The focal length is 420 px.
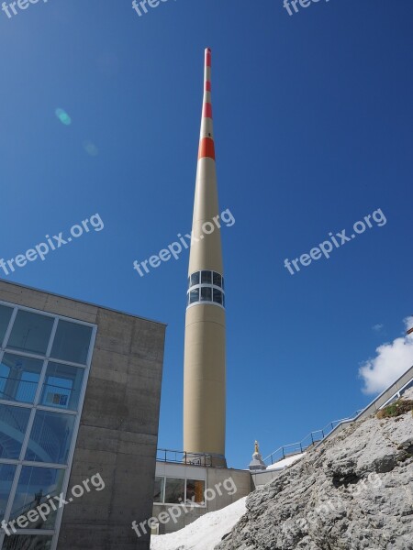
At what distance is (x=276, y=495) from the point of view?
13102 mm

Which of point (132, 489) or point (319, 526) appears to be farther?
point (132, 489)

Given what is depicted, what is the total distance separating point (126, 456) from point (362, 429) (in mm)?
8583

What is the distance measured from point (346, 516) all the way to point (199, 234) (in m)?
34.6

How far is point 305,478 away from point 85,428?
310 inches

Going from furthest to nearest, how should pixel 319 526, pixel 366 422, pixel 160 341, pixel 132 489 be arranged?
pixel 160 341 > pixel 132 489 > pixel 366 422 > pixel 319 526

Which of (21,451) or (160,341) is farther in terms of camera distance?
(160,341)

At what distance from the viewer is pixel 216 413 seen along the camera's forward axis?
111 feet

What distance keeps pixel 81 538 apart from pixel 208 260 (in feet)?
93.5

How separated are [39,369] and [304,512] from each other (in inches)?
399

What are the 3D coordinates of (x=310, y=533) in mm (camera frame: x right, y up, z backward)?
(2431, -6029, -9789)

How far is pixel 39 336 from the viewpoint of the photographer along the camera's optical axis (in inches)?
628

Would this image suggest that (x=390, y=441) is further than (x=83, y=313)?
No

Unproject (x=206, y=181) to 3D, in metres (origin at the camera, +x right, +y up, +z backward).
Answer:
(0.05, 10.03, -45.19)

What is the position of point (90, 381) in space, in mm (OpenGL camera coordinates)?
(-4480, -4126, -16188)

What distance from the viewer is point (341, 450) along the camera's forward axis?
11547 millimetres

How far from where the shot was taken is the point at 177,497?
24188 millimetres

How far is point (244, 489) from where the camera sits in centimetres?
2630

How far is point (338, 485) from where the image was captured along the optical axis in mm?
10398

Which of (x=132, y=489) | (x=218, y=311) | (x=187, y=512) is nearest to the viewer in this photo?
(x=132, y=489)

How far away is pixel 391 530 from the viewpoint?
8086 millimetres

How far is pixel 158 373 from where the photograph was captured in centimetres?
1789

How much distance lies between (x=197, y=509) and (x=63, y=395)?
1303 centimetres
